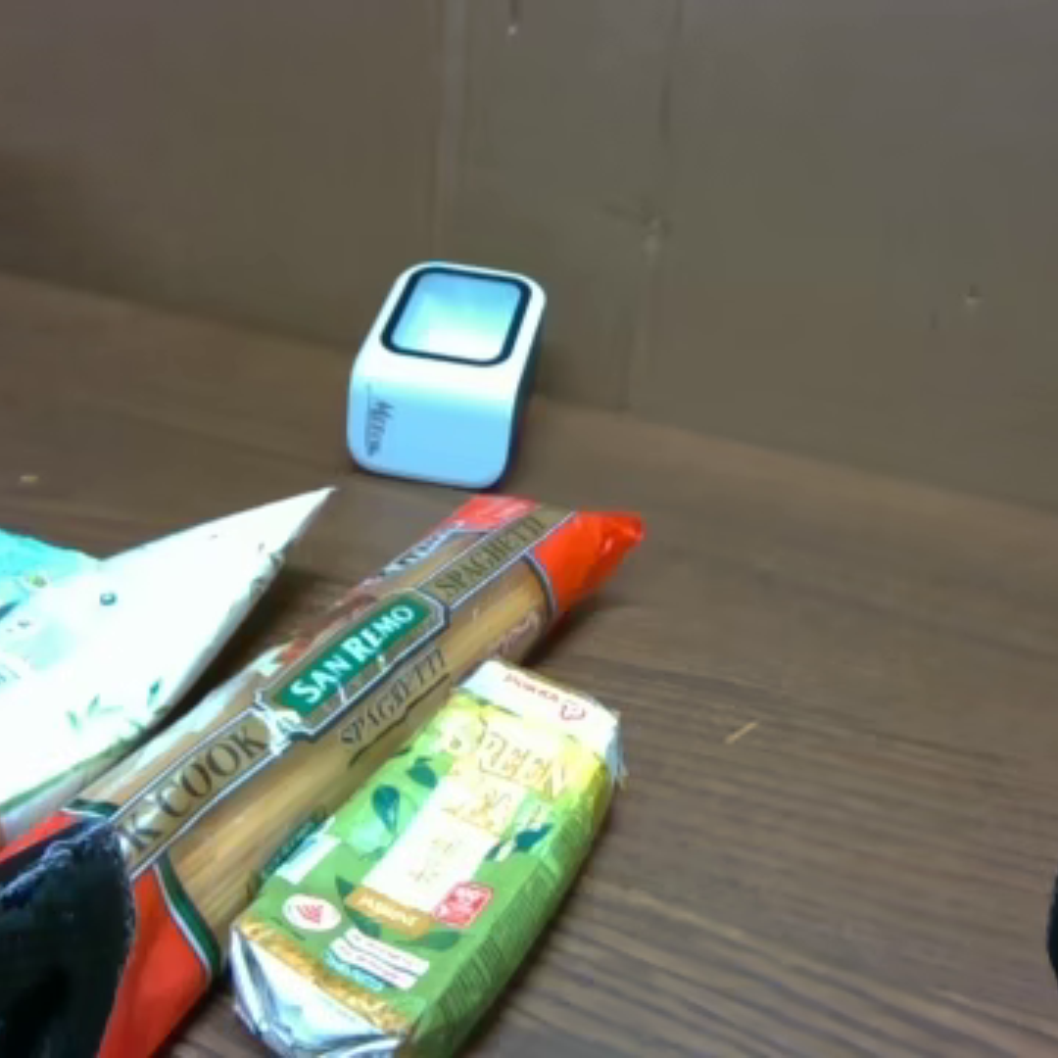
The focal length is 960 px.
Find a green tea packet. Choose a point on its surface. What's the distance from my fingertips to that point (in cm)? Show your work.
Where the fingertips would meet: pixel (583, 875), depth ≈ 9.5 cm
Green tea packet: pixel (395, 921), depth ≈ 24.7 cm
Ahead = object depth - fingertip depth = 24.7 - 9.5 = 15.2 cm
Right of the fingertips ≈ -4.9 cm
Down from the fingertips ≈ 6.8 cm
Total distance = √(ahead² + right² + down²) = √(15.2² + (-4.9)² + 6.8²) = 17.4 cm
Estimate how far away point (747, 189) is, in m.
0.558
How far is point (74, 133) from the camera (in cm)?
69.1
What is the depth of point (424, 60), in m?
0.587
